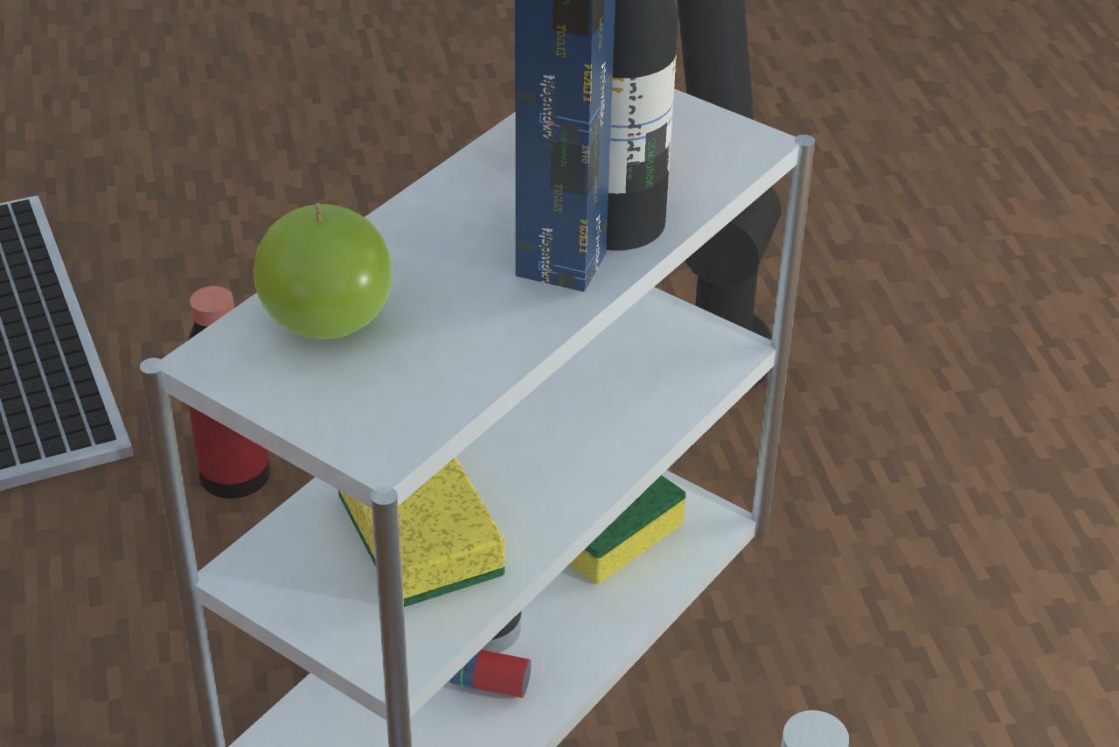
* **point-to-point distance the battery at pixel x=495, y=673–the spot at pixel x=572, y=170 (m):** 0.39
* **the battery at pixel x=495, y=673 range from camera (m):** 1.24
* **depth at the spot at pixel x=724, y=282 (m):** 1.45
